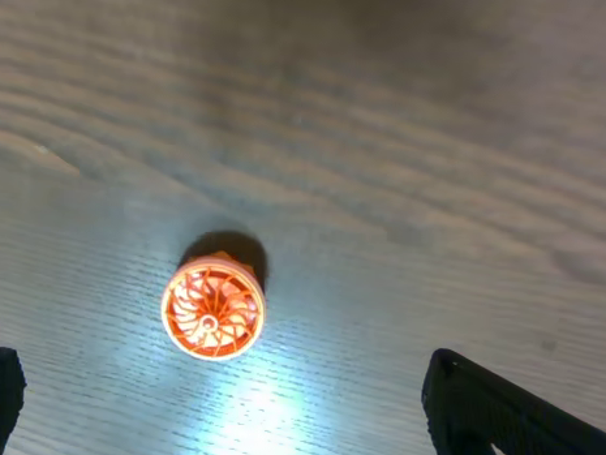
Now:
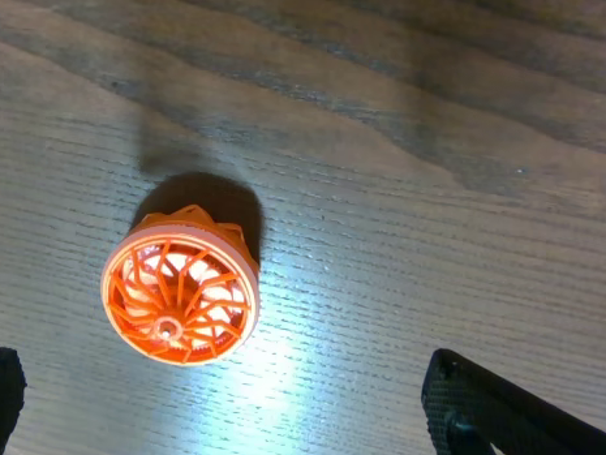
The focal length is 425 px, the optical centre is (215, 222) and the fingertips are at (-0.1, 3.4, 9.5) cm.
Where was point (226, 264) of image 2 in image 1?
[245, 283]
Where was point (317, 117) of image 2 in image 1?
[299, 197]
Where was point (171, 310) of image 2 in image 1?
[210, 312]
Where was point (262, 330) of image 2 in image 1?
[264, 343]
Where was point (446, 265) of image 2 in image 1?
[385, 293]
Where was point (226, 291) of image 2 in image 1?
[244, 302]
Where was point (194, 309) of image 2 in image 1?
[224, 313]
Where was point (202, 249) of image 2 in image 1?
[230, 274]
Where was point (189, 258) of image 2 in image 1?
[221, 280]
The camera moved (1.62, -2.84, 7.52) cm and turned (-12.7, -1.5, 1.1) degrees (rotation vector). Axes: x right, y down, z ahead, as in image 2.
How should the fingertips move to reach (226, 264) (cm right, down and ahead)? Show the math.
Same point in image 1: (245, 283)
Lens distortion: small
Corrected for the turn = (245, 283) rotated by (12.7, 1.5, -1.1) degrees = (256, 188)
Parallax in y = 188 - 264 = -76 px
Pixels from centre = 188 - 222 = -34 px
Depth = (focal length * move down - pixels from centre * move ahead) / parallax = (425 * (-2.84) - (-34) * 7.52) / (-76) = (-1207 - (-255.68)) / (-76) = -951.32 / (-76) = 12.5 cm
Right of the camera = (x - centre x) * depth / focal length = (226 - 215) * 12.5 / 425 = 0.3 cm
Down from the camera = (y - centre y) * depth / focal length = (264 - 222) * 12.5 / 425 = 1.2 cm
From the fingertips = (right, down, depth) - fingertips = (0.3, 1.2, 12.5) - (-0.1, 3.4, 9.5) = (0.4, -2.2, 3.0) cm
Between the fingers? no
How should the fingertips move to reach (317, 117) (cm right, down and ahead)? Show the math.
Same point in image 1: (299, 197)
Lens distortion: small
Corrected for the turn = (299, 197) rotated by (12.7, 1.5, -1.1) degrees = (313, 97)
Parallax in y = 97 - 117 = -20 px
Pixels from centre = 97 - 222 = -125 px
Depth = (focal length * move down - pixels from centre * move ahead) / parallax = (425 * (-2.84) - (-125) * 7.52) / (-20) = (-1207 - (-940)) / (-20) = -267 / (-20) = 13.3 cm
Right of the camera = (x - centre x) * depth / focal length = (317 - 215) * 13.3 / 425 = 3.2 cm
Down from the camera = (y - centre y) * depth / focal length = (117 - 222) * 13.3 / 425 = -3.3 cm
From the fingertips = (right, down, depth) - fingertips = (3.2, -3.3, 13.3) - (-0.1, 3.4, 9.5) = (3.3, -6.7, 3.8) cm
Between the fingers? no
